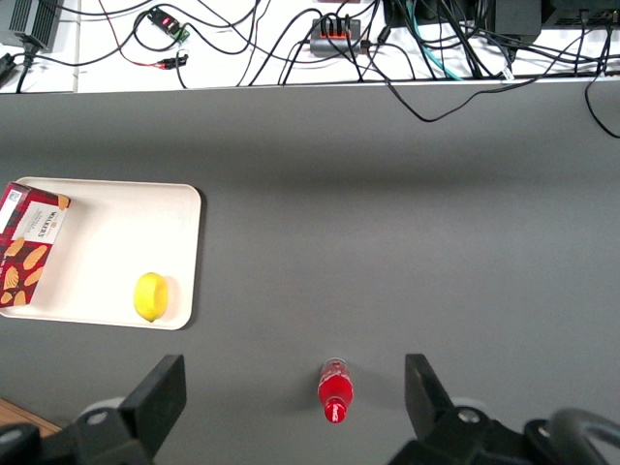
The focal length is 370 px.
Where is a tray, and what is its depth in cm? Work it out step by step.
Position in the image: (126, 230)
Edges: (95, 323), (106, 181)
Size in the image = sqrt((106 - 95)^2 + (323 - 181)^2) = 142 px
Actual size: about 27.1 cm
Depth = focal length * actual size / size in the image = 370 * 27.1 / 142 = 70.6 cm
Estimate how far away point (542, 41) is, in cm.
72.0
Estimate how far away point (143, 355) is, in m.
0.678
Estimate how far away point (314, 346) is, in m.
0.666
